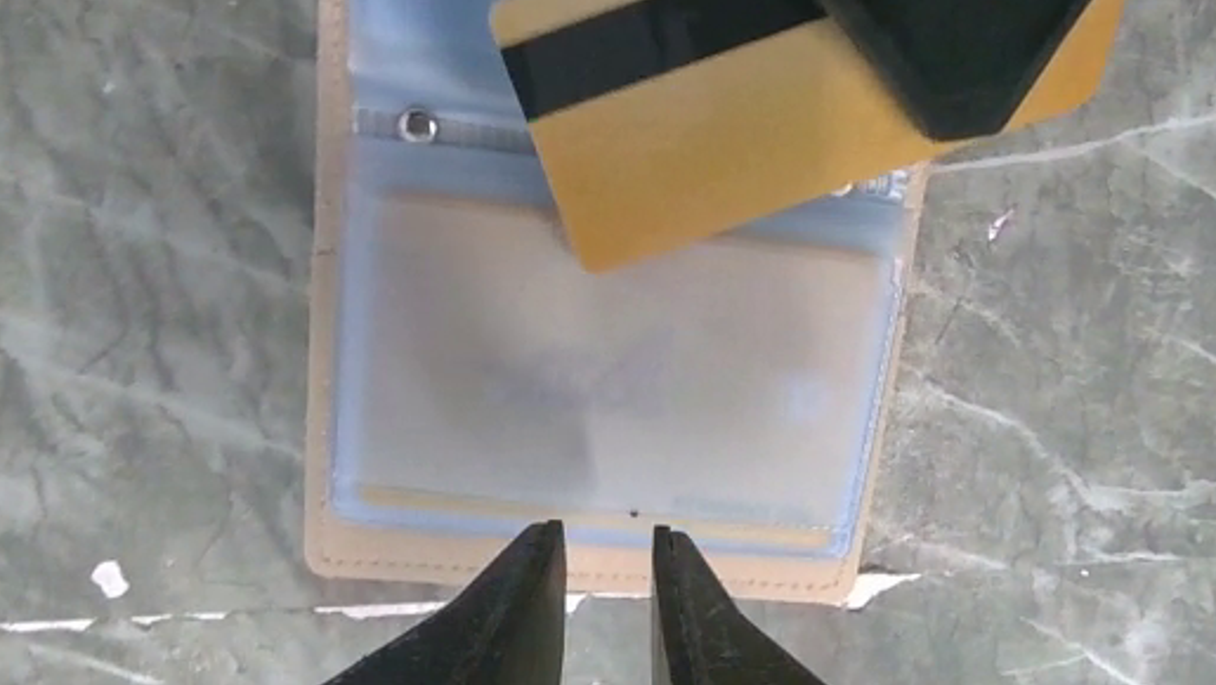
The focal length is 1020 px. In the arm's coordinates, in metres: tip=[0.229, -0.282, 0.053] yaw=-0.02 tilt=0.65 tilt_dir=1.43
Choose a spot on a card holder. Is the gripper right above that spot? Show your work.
Card holder: pixel (648, 395)
Spot straight below the gripper: (597, 470)
Gap right in the picture ≈ 0.010 m
Gap up in the picture ≈ 0.014 m
Picture right, in the arm's axes = (cos(yaw), sin(yaw)) = (cos(-0.02), sin(-0.02)) = (1.000, -0.020)
Picture up, in the arm's axes = (-sin(yaw), cos(yaw)) = (0.020, 1.000)
Move = gap right · picture right + gap up · picture up = 0.010 · (1.000, -0.020) + 0.014 · (0.020, 1.000) = (0.010, 0.014) m
Goal = tip + move = (0.229, -0.282) + (0.010, 0.014) = (0.239, -0.268) m
Distance to move = √(0.010² + 0.014²) = 0.017 m
Lined up (within 0.02 m)? 0.017 < 0.02, so yes
